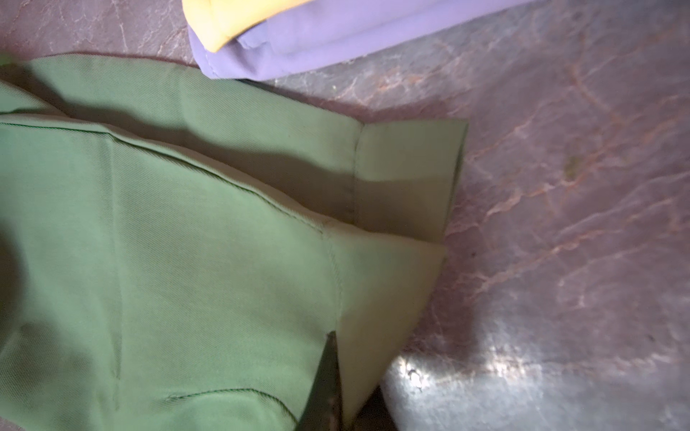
**What's the depth to the spot at pixel (220,249)? I need it in cm.**
11.1

**What's the depth to the spot at pixel (97,225)? I need it in cm.**
14.0

**What's the depth to the spot at pixel (546,25)? I need it in cm.**
8.6

**What's the depth to the spot at pixel (195,325)? I need it in cm.**
11.1

